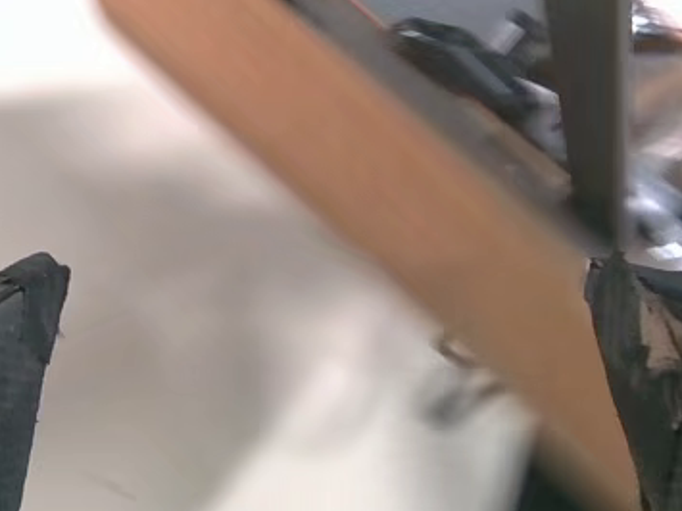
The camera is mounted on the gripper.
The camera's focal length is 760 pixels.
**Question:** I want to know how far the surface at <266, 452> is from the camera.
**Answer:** 30.4 cm

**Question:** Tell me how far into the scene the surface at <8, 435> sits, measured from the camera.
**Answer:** 8.3 cm

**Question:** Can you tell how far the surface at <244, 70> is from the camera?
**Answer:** 13.3 cm

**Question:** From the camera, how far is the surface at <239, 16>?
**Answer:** 13.2 cm

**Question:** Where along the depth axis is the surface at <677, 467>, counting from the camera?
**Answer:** 8.6 cm

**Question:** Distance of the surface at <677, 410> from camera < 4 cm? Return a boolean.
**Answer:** false

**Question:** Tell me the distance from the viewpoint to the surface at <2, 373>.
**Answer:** 8.1 cm

